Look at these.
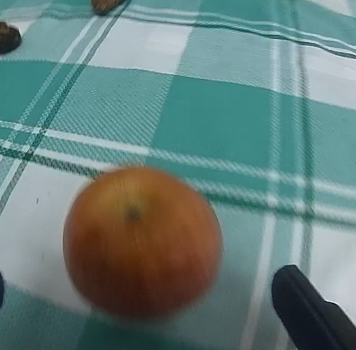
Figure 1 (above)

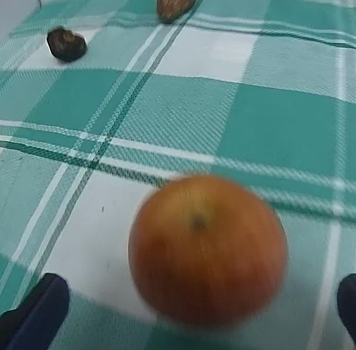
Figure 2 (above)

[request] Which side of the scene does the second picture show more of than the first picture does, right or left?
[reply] left
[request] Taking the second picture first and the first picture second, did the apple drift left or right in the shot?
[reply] left
